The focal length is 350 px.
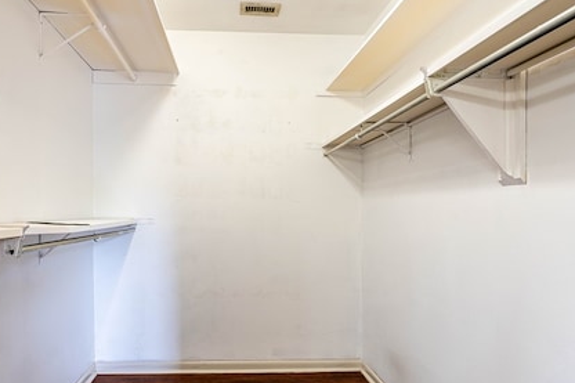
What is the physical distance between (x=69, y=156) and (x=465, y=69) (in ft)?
6.66

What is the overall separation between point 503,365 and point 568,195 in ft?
2.18

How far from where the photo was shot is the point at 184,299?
7.91 feet

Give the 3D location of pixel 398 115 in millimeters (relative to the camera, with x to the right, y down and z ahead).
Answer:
(531, -365, 1845)

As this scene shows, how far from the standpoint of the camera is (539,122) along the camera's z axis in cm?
127

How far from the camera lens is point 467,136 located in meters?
1.61

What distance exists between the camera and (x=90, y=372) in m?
2.20

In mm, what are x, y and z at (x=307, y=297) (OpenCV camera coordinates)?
(131, 801, 2572)

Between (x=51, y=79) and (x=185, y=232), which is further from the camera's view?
(x=185, y=232)

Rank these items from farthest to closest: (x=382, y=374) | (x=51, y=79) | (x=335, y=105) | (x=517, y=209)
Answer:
(x=335, y=105)
(x=382, y=374)
(x=51, y=79)
(x=517, y=209)

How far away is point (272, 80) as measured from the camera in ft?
8.65

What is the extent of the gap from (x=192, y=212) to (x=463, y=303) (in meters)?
1.73

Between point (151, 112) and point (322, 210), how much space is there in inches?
56.9

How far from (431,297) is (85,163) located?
2234 mm

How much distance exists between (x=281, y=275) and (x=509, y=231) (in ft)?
5.03

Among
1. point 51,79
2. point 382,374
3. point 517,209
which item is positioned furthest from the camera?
point 382,374

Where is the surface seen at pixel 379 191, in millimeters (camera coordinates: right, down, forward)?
(594, 14, 2446)

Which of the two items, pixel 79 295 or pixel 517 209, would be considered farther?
pixel 79 295

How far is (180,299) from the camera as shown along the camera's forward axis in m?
2.41

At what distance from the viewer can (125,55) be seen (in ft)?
7.16

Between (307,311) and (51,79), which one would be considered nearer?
(51,79)

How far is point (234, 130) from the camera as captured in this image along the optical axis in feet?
8.41

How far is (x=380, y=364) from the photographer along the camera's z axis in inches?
91.3
